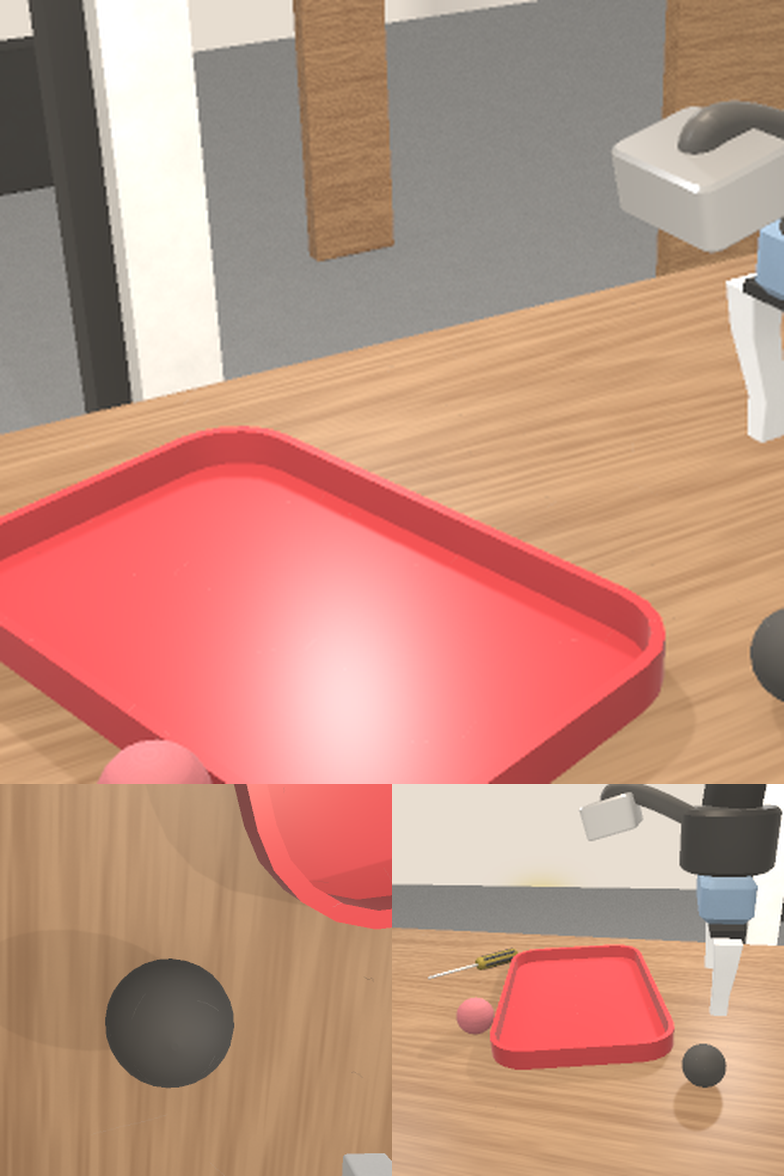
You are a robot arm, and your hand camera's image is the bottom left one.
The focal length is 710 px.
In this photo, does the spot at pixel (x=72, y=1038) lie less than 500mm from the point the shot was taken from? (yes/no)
Yes.
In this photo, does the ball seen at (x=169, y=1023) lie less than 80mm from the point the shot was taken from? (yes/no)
No.
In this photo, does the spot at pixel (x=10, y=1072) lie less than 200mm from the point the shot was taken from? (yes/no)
No.
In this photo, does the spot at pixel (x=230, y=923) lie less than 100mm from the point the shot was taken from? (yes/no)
No.
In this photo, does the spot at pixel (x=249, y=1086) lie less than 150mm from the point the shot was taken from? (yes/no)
No.
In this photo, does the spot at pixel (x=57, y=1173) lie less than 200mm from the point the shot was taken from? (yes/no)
No.
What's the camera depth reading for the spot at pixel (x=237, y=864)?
Roughly 229mm.
